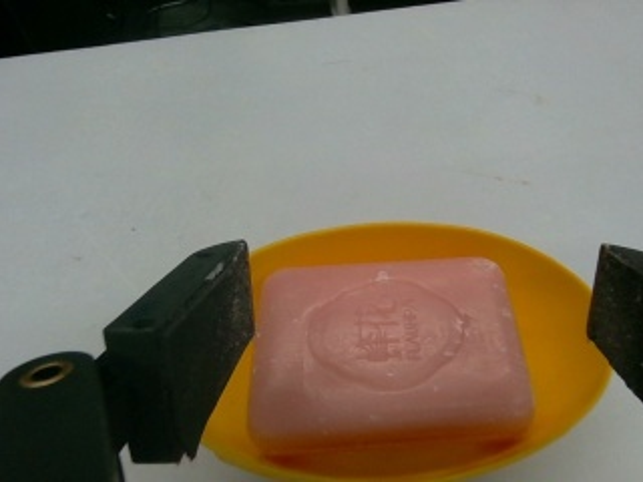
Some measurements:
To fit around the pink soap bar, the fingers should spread 0.050 metres.
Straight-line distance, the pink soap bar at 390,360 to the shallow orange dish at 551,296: 0.057 metres.
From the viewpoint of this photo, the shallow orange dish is 0.138 metres away.
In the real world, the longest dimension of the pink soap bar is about 0.074 metres.
